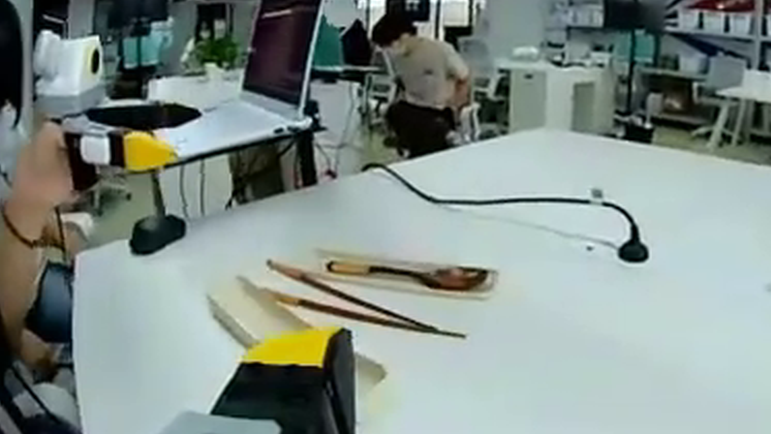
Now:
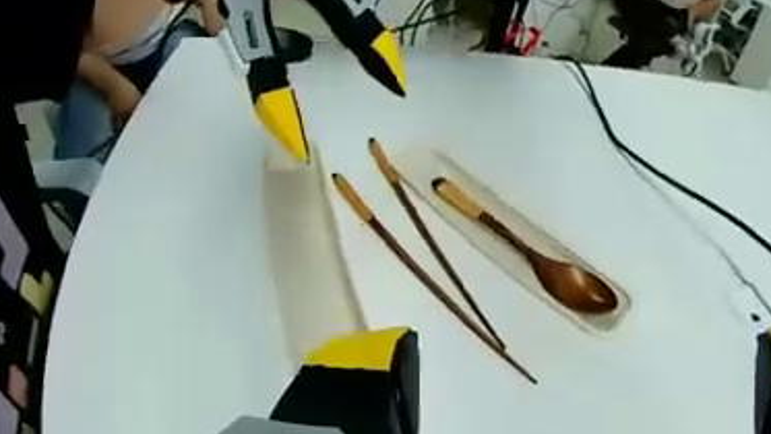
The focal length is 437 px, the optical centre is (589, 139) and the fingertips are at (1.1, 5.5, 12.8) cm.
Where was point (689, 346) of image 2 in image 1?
[553, 278]
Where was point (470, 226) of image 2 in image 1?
[365, 278]
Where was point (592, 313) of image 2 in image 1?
[473, 286]
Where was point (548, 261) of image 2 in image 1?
[429, 273]
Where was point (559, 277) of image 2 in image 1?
[442, 278]
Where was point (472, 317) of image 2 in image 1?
[398, 321]
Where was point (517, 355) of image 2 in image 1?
[442, 328]
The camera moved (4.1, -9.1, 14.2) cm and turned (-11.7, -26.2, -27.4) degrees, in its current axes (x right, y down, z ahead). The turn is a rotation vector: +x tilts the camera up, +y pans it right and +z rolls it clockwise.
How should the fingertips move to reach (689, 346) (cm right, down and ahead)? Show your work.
Match in image 1: (553, 278)
Lens distortion: too large to triangulate
Estimated depth ≈ 31.0 cm
Right of the camera ≈ 7.8 cm
Down from the camera ≈ 16.3 cm
From the fingertips = (right, down, depth) − fingertips = (7.8, 16.3, 31.0) − (1.1, 5.5, 12.8) = (6.7, 10.8, 18.2) cm
Between the fingers? no
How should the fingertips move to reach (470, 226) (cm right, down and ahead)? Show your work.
Match in image 1: (365, 278)
Lens distortion: large, but it has little effect on this depth
With the camera's turn undone = (365, 278) rotated by (11.7, 26.2, 27.4) degrees = (566, 118)
Disparity in y = 118 − 226 = -108 px
Pixels from centre = 118 − 139 = -21 px
Depth = (focal length × move down − pixels from centre × move ahead) ÷ disparity = (437 × (-9.1) − (-21) × 14.2) ÷ (-108) = (-3976.7 − (-298.2)) ÷ (-108) = -3678.5 ÷ (-108) = 34.1 cm
Right of the camera ≈ -9.7 cm
Down from the camera ≈ 7.1 cm
From the fingertips = (right, down, depth) − fingertips = (-9.7, 7.1, 34.1) − (1.1, 5.5, 12.8) = (-10.8, 1.6, 21.3) cm
Between the fingers? no
